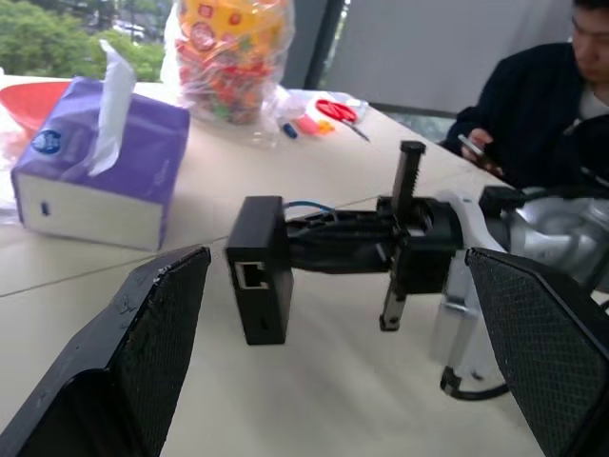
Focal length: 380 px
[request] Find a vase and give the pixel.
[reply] No vase in view.
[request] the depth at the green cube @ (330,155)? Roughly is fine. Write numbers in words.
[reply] No green cube in view.
[request] i need the depth for the seated person
Roughly is fine. Write numbers in words.
[reply] Nine hundred ten millimetres.
[request] The spot at pixel (285,45) and the spot at pixel (110,339): which one is nearer to the camera?
[reply] The spot at pixel (110,339).
